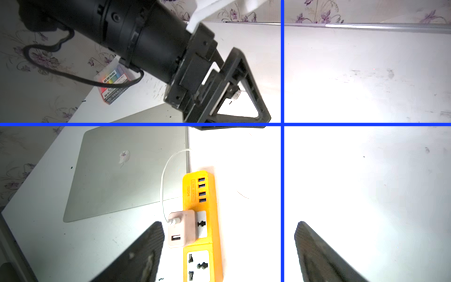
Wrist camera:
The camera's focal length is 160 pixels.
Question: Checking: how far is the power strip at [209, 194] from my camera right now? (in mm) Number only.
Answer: 265

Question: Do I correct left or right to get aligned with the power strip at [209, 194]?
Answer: left

